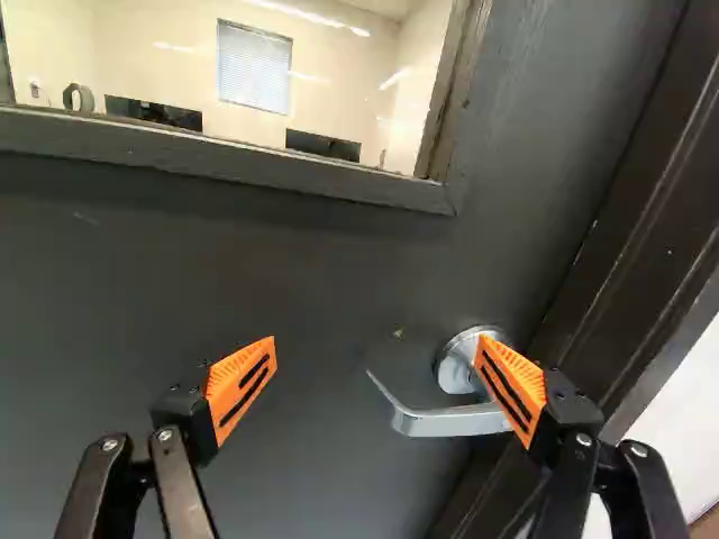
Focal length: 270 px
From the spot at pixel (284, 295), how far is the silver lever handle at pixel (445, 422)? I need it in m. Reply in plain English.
Just about 0.158 m.
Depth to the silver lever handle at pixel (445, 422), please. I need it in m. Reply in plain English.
Approximately 0.207 m.
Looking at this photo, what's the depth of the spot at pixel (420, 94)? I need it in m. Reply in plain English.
0.182 m from the camera.
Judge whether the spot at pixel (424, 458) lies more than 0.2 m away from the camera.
Yes
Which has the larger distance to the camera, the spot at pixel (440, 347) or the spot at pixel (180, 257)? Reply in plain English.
The spot at pixel (440, 347) is deeper.
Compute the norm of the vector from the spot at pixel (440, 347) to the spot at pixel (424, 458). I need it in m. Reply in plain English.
Roughly 0.179 m in a straight line.
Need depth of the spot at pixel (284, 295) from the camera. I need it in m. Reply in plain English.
Somewhere near 0.210 m.
